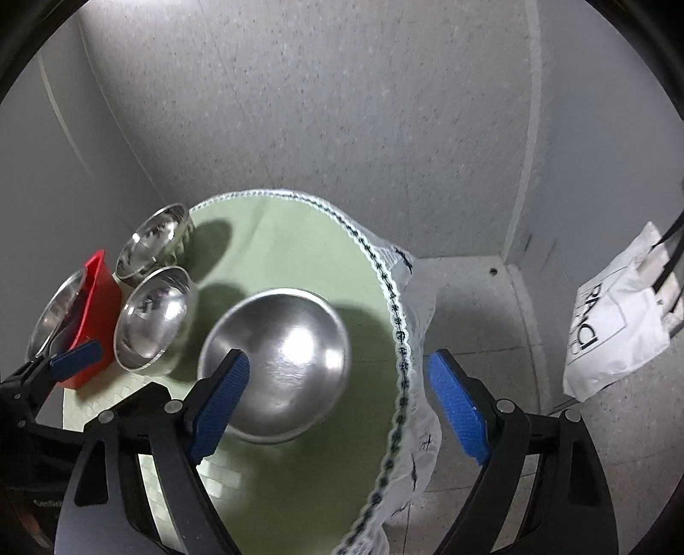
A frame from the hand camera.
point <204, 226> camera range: 14 inches
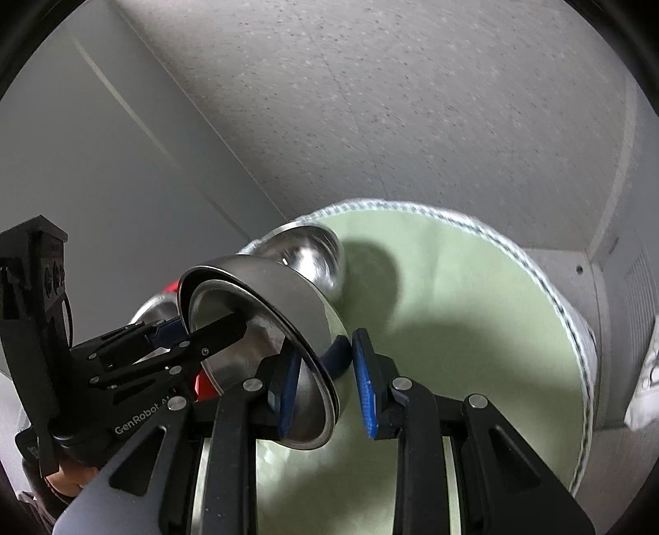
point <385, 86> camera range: 25 inches
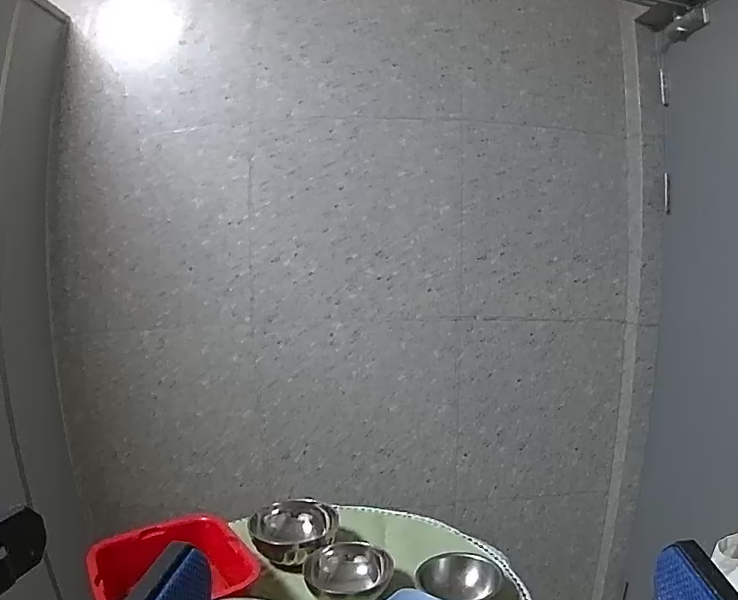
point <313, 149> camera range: 61 inches
